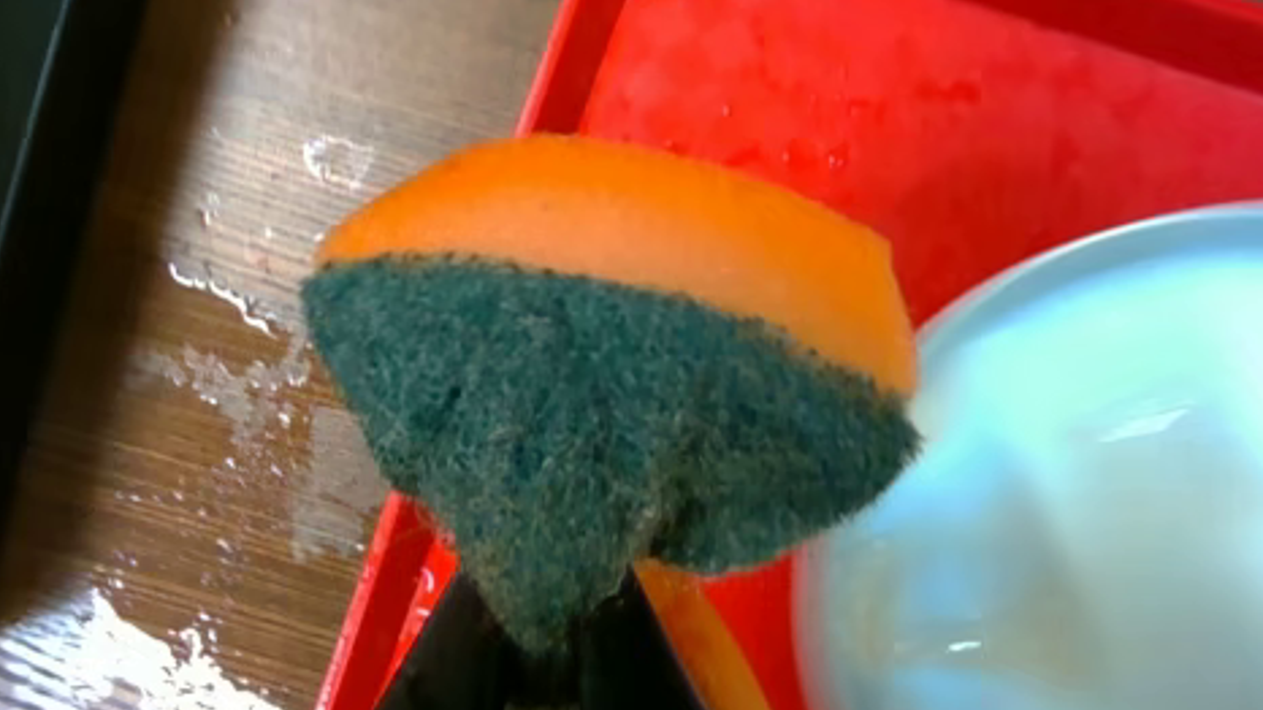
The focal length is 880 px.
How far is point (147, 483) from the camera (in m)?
0.25
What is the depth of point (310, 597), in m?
0.24
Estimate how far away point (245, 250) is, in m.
0.25
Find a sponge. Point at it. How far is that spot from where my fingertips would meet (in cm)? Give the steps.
Where the fingertips would meet: pixel (540, 592), depth ≈ 9.5 cm
Sponge: pixel (611, 323), depth ≈ 7.8 cm
Forward = object depth − fingertip depth = 7.8 − 9.5 = -1.7 cm
Right of the fingertips ≈ 0.6 cm
Down from the fingertips ≈ -3.0 cm
Distance = √(forward² + right² + down²) = √((-1.7)² + 0.6² + (-3.0)²) = 3.5 cm
